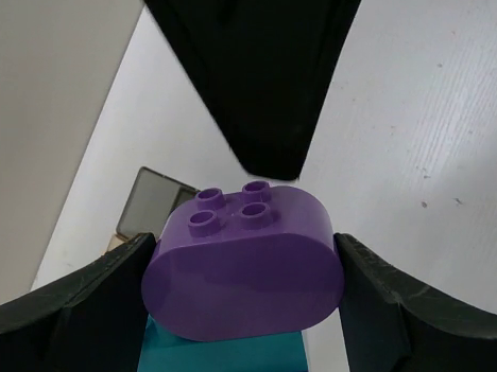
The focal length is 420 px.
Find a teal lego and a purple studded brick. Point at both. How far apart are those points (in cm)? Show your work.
Teal lego: at (174, 360), depth ≈ 13.8 cm
Purple studded brick: at (245, 265), depth ≈ 11.9 cm
Offset across the image ≈ 4.3 cm
Depth offset = 13.8 - 11.9 = 1.9 cm
Total distance = √(offset across the image² + depth offset²) = √(4.3² + 1.9²) = 4.7 cm
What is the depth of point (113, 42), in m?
0.602
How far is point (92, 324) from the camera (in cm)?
9.4
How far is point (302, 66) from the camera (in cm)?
7.9
